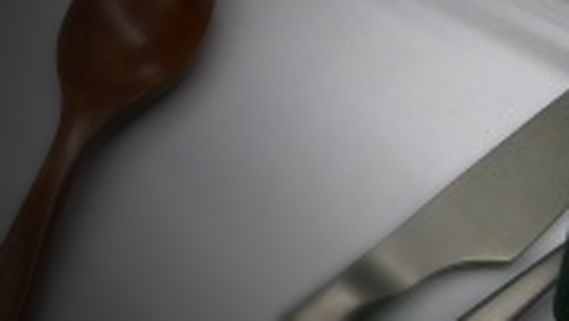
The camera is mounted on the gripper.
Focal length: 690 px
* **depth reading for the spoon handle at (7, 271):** 14 cm
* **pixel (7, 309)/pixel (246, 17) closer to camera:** pixel (7, 309)
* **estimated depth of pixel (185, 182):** 17 cm
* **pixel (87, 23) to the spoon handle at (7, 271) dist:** 7 cm
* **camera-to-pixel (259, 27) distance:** 20 cm
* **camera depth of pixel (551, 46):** 20 cm
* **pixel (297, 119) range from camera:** 18 cm
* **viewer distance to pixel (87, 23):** 18 cm
